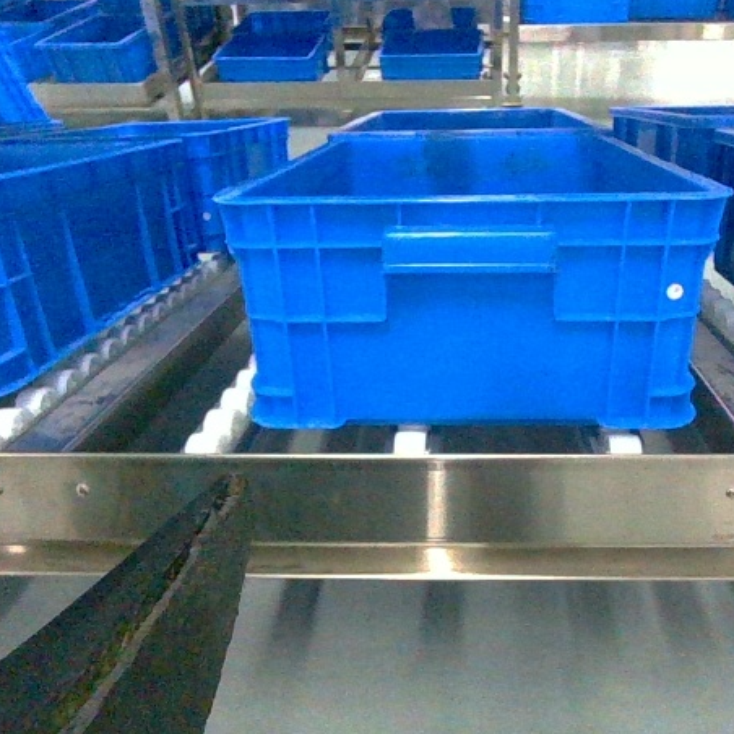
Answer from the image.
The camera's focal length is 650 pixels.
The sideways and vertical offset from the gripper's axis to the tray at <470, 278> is 6 millimeters right and 86 millimeters down.
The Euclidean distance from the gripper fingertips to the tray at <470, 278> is 311 millimeters.
